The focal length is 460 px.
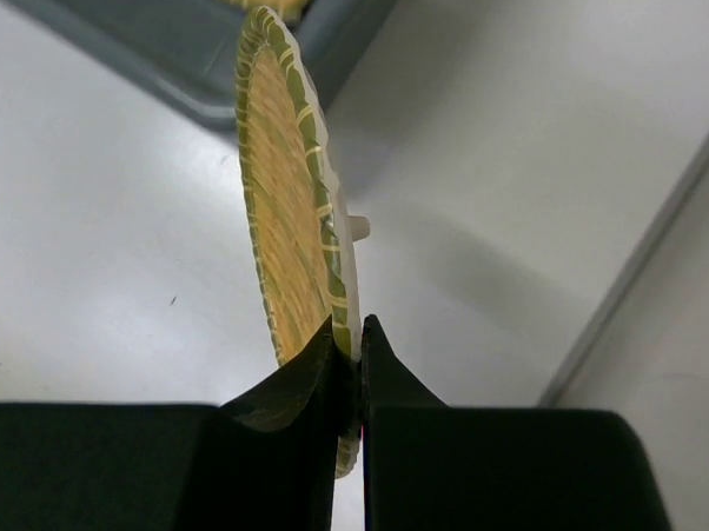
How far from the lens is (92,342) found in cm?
44.7

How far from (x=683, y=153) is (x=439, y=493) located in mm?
451

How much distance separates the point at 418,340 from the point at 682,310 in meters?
0.218

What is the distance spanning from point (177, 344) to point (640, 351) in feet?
1.332

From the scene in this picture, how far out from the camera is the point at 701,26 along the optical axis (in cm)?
37.5

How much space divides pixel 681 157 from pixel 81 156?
547 mm

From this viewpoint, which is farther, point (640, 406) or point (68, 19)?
point (640, 406)

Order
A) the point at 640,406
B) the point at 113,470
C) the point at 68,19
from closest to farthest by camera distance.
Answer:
the point at 113,470, the point at 68,19, the point at 640,406

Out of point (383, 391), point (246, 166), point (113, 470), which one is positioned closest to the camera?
point (113, 470)

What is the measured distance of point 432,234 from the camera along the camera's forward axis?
402 mm

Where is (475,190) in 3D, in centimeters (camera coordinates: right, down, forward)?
(10.5, -6.6, 39.8)

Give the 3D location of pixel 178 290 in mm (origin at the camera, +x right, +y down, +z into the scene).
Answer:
(-164, 23, 436)

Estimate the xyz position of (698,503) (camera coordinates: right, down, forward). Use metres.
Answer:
(0.278, 0.192, 0.359)

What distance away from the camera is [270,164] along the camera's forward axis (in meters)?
0.210

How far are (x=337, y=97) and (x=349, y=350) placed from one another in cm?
34.5

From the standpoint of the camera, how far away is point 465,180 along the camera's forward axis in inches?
15.74

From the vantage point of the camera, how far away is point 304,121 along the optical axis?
0.397 ft

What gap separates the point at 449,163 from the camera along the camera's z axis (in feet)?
1.321

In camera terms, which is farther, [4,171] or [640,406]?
[4,171]

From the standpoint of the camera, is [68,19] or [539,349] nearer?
[68,19]

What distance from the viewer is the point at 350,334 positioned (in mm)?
120

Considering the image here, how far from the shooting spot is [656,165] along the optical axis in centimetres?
37.6

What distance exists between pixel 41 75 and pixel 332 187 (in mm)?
497
